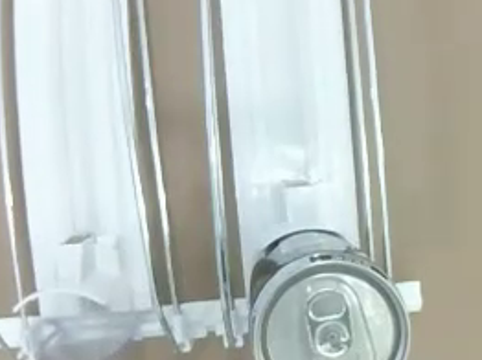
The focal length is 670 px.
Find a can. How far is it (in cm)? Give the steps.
Position in the image: (330, 320)
Edges: (251, 321), (407, 321)
Span in pixels = 407 - 251 = 156 px
Physical span ≈ 5.3 cm
Distance from the camera = focal length × physical span / span in pixels = 670 × 5.3 / 156 = 22.8 cm
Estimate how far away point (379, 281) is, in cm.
22.5
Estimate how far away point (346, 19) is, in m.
0.354
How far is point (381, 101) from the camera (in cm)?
36.3
